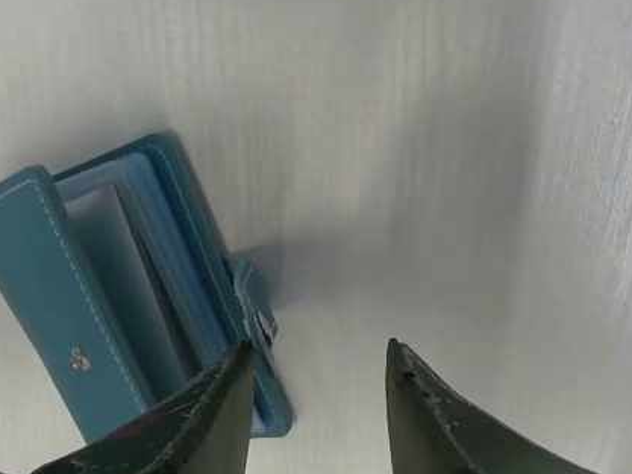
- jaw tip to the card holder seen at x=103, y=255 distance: 6.5 centimeters
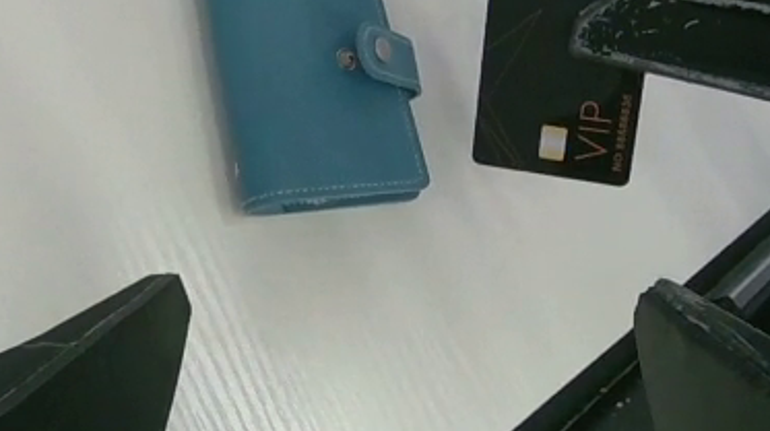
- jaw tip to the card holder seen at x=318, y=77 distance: 16.0 centimeters
